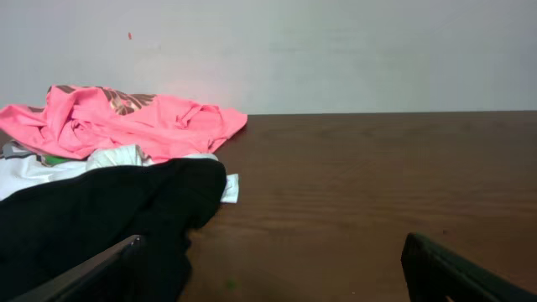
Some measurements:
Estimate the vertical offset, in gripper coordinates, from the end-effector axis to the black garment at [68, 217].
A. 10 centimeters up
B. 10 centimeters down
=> B. 10 centimeters down
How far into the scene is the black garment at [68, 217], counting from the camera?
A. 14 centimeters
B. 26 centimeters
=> B. 26 centimeters
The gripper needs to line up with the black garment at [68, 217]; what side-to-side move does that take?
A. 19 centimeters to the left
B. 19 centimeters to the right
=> A. 19 centimeters to the left
